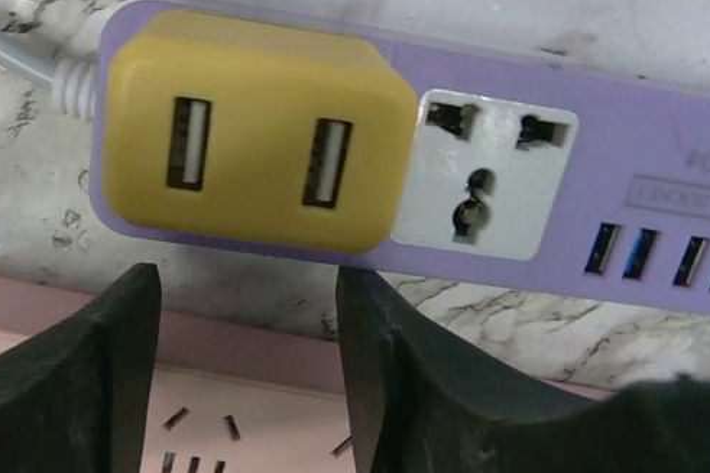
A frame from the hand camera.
[request] With x increasing to the right across the image, is the x-coordinate of the yellow adapter less than that of the purple power strip?
[reply] yes
[request] Would a stick that only spans the distance from the camera to the purple power strip be long enough to touch the yellow adapter from the camera?
[reply] yes
[request] Which way, right or left in the camera view, would the yellow adapter need to slide to close the horizontal gap with the purple power strip?
[reply] right
